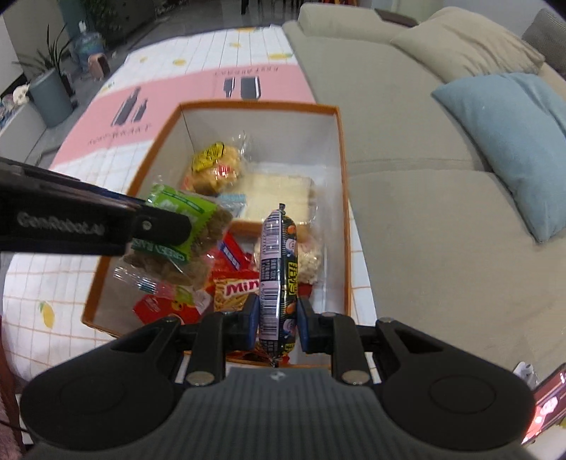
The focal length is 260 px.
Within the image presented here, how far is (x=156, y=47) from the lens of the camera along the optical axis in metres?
0.753

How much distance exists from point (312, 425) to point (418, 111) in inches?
24.52

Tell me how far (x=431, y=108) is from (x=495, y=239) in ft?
1.145

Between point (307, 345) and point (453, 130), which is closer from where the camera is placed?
point (307, 345)

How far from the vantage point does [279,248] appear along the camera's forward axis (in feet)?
0.473

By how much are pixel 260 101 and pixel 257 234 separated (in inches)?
6.70

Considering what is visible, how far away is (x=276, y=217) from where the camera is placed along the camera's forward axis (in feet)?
0.507

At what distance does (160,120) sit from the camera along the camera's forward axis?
479mm

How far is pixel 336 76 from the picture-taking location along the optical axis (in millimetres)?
567

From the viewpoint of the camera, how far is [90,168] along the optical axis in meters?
0.414

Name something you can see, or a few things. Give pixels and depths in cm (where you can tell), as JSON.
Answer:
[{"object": "dark sausage stick", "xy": [278, 269], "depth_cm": 13.8}, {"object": "box", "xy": [345, 198], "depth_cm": 22.9}, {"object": "lit screen", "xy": [548, 407]}, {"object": "grey bin", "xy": [50, 96]}]

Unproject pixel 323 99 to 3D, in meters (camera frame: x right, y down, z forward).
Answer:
(0.092, -0.300, 0.511)

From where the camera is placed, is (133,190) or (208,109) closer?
(133,190)

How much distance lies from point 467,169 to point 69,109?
2.201m

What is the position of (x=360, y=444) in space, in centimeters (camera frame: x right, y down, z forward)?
(1.4, 3.7, 3.5)

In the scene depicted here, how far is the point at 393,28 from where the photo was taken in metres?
0.749

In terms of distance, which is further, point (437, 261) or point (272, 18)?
point (272, 18)

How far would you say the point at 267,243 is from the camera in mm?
149
